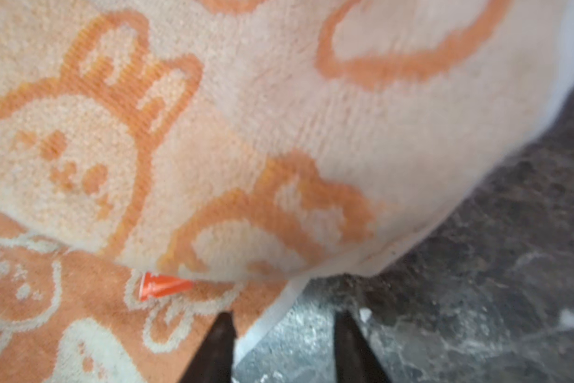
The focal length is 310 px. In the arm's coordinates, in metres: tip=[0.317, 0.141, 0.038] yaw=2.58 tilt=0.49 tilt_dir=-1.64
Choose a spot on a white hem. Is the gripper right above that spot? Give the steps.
White hem: pixel (273, 313)
Where the gripper would land: (294, 289)
Error right in the image ≈ -0.009 m
Error up in the image ≈ -0.009 m
Image right, in the arm's axes = (cos(yaw), sin(yaw)) = (cos(2.58), sin(2.58)) = (-0.846, 0.533)
Image up, in the arm's axes = (-sin(yaw), cos(yaw)) = (-0.533, -0.846)
Move = error right * image right + error up * image up = -0.009 * (-0.846, 0.533) + (-0.009) * (-0.533, -0.846) = (0.012, 0.003) m
Target = tip + move = (0.317, 0.141) + (0.012, 0.003) = (0.329, 0.144) m
Distance to move = sqrt(0.012^2 + 0.003^2) = 0.012 m
Lined up (within 0.02 m)? 0.012 < 0.02, so yes
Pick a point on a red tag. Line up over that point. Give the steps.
Red tag: pixel (161, 285)
Where the gripper would land: (294, 289)
Error right in the image ≈ -0.050 m
Error up in the image ≈ 0.002 m
Image right, in the arm's axes = (cos(yaw), sin(yaw)) = (cos(2.58), sin(2.58)) = (-0.846, 0.533)
Image up, in the arm's axes = (-sin(yaw), cos(yaw)) = (-0.533, -0.846)
Move = error right * image right + error up * image up = -0.050 * (-0.846, 0.533) + 0.002 * (-0.533, -0.846) = (0.041, -0.028) m
Target = tip + move = (0.317, 0.141) + (0.041, -0.028) = (0.358, 0.113) m
Distance to move = sqrt(0.041^2 + (-0.028)^2) = 0.050 m
Lined up before the move (within 0.02 m)? 0.050 >= 0.02, so no
